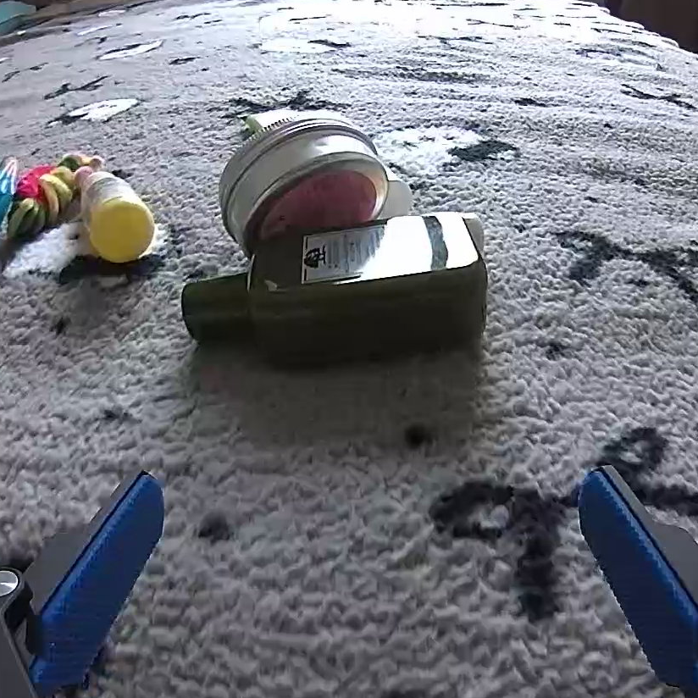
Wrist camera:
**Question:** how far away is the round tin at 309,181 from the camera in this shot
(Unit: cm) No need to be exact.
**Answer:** Somewhere near 18 centimeters.

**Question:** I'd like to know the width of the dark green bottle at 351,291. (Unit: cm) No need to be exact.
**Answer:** roughly 5 centimeters

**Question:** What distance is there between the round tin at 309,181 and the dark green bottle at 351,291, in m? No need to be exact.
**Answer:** Estimated: 0.05 meters.

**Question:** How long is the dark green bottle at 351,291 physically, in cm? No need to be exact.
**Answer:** Around 11 centimeters long.

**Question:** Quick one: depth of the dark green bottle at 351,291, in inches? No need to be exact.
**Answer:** 7 inches from the camera.

